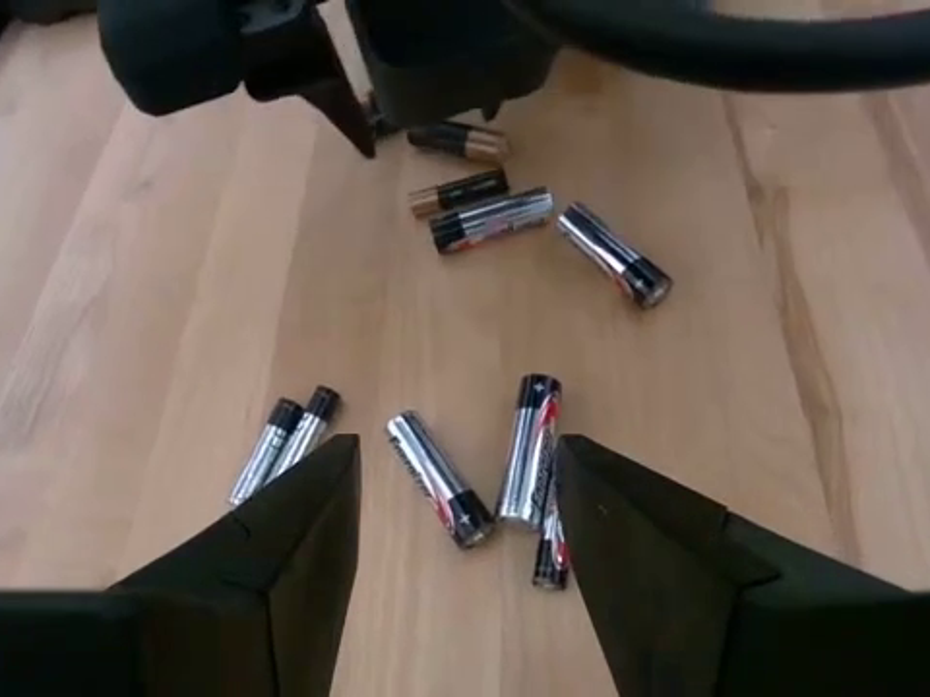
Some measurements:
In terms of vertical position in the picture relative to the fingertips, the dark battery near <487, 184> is further up.
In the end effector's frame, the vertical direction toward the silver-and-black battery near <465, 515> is down.
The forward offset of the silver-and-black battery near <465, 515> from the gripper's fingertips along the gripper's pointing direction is 3 inches.
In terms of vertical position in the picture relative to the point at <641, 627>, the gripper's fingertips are further up.
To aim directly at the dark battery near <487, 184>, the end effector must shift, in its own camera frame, up.
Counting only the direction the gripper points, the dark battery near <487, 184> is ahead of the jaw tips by 7 inches.
